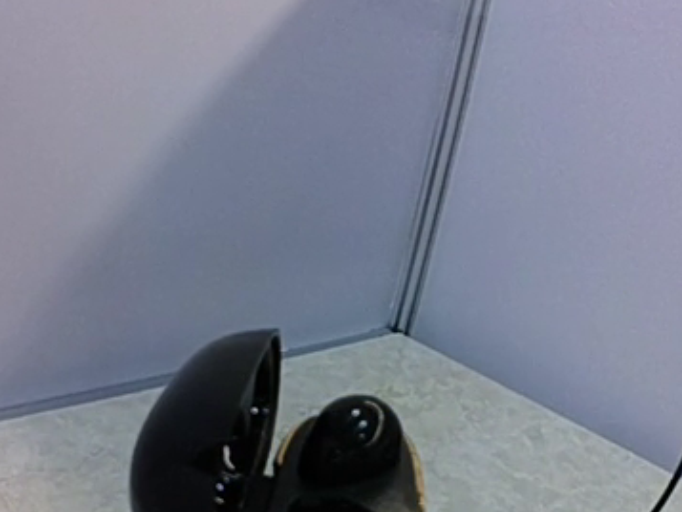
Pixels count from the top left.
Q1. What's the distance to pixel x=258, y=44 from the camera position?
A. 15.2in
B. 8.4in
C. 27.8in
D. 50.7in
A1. C

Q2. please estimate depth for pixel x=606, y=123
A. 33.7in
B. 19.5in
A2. A

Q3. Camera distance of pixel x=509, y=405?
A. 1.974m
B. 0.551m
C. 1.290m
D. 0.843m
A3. D

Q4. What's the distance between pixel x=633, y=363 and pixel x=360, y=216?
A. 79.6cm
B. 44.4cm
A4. B

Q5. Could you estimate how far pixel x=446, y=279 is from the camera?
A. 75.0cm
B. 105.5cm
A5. B

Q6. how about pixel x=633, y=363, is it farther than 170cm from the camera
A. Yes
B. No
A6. B

